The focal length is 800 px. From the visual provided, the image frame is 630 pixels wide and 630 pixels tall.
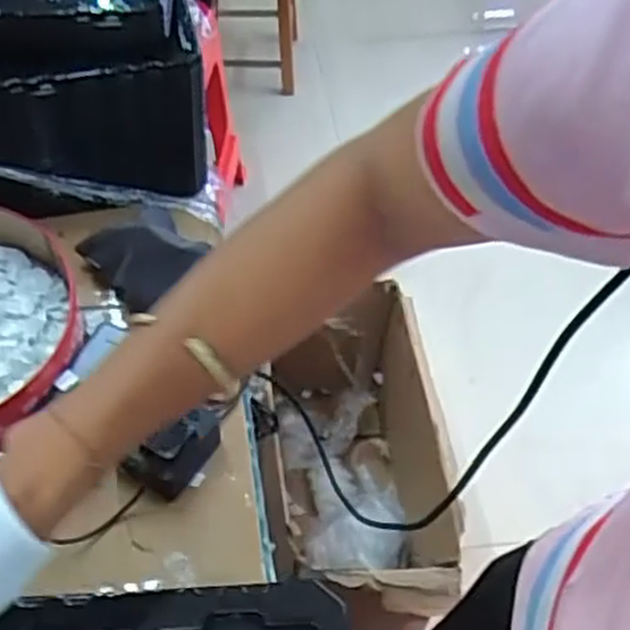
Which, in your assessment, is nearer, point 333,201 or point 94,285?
point 333,201

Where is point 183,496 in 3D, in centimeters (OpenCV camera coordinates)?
(-11.5, 15.9, 68.0)

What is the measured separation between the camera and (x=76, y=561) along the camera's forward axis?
24.98 inches

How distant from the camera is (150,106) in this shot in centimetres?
81.0

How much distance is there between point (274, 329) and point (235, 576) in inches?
13.28

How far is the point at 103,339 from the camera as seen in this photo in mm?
721

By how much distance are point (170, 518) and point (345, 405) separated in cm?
85.8

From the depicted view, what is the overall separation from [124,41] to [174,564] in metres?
0.488

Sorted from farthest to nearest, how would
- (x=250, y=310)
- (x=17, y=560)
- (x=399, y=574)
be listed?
(x=399, y=574), (x=250, y=310), (x=17, y=560)

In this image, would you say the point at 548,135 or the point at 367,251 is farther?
the point at 367,251

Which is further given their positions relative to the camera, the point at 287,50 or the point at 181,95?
the point at 287,50

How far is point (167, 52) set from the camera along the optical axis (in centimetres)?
77.7

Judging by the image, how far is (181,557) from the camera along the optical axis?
655mm

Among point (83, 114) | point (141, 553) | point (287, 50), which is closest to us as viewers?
point (141, 553)

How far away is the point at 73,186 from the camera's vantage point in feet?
2.665

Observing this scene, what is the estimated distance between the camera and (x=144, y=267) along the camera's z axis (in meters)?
0.744

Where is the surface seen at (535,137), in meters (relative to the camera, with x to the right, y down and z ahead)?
(0.077, -0.062, 0.298)

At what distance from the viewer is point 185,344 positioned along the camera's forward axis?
1.259ft

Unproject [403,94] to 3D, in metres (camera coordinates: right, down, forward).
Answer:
(0.262, -0.673, 2.543)

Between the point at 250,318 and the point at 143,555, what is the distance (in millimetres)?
345

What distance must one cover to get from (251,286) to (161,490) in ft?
1.124

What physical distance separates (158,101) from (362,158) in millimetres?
470

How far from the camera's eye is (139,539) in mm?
656
